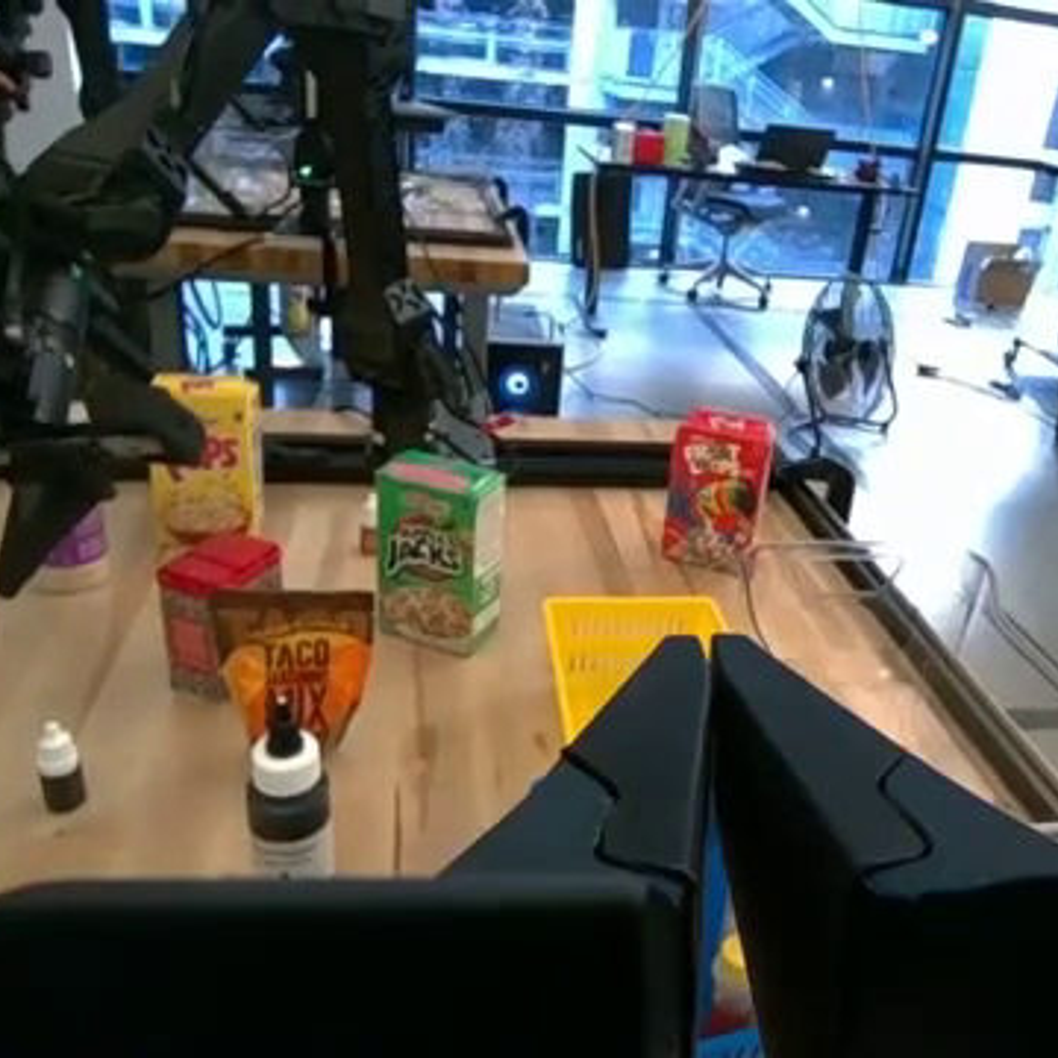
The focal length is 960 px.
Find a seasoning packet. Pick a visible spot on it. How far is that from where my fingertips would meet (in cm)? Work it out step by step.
Where the fingertips would meet: at (727, 688), depth ≈ 10.9 cm
Seasoning packet: at (292, 633), depth ≈ 48.5 cm
Ahead = object depth − fingertip depth = 48.5 − 10.9 = 37.6 cm
Right of the fingertips ≈ -18.3 cm
Down from the fingertips ≈ 3.7 cm
Straight-line distance = √(ahead² + right² + down²) = √(37.6² + (-18.3)² + 3.7²) = 42.0 cm
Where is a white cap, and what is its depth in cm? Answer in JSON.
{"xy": [57, 753], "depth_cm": 46.6}
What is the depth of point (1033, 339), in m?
4.447
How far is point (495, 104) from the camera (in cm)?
386.6
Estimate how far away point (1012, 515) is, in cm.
294.9
